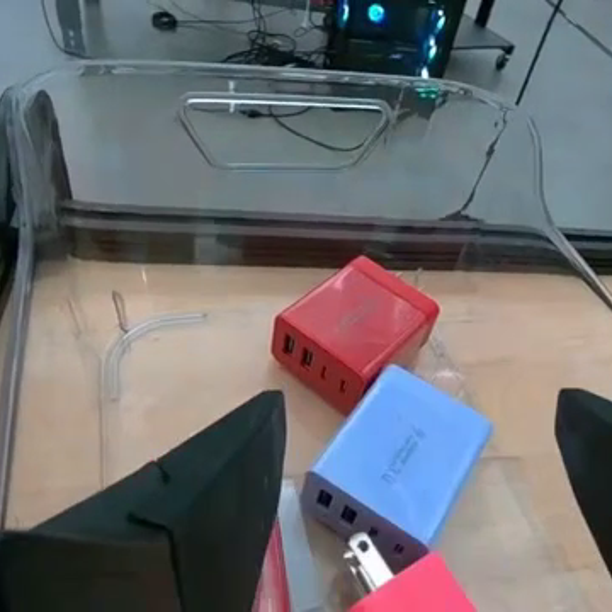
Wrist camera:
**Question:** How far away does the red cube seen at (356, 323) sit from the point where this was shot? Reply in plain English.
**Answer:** The distance from the camera to the red cube seen at (356, 323) is 22.6 cm.

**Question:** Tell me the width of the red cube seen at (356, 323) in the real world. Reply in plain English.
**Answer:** The red cube seen at (356, 323) is approximately 4.8 cm in width.

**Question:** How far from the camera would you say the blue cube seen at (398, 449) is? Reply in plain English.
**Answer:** The distance from the camera to the blue cube seen at (398, 449) is 18.7 cm.

